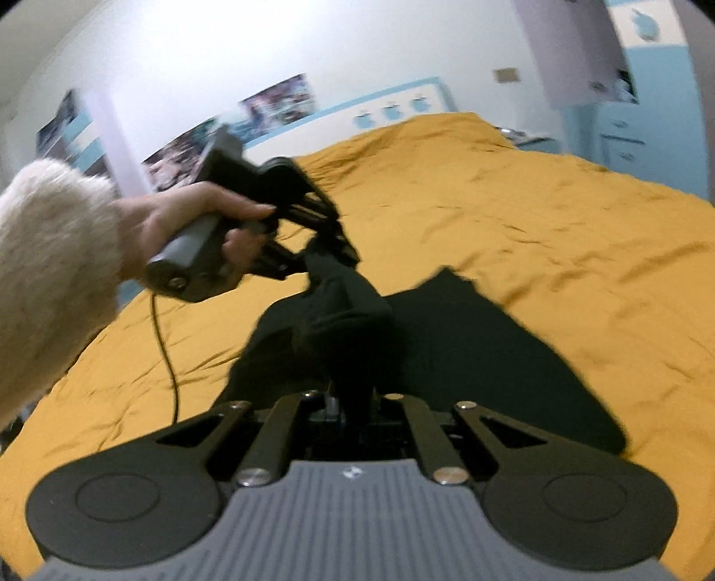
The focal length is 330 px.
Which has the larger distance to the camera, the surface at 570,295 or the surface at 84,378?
surface at 84,378

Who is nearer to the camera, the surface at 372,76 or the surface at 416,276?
surface at 416,276

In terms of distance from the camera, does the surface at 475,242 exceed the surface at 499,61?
No

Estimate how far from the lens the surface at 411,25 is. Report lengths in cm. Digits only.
149.2

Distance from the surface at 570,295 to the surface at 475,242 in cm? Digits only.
21.6

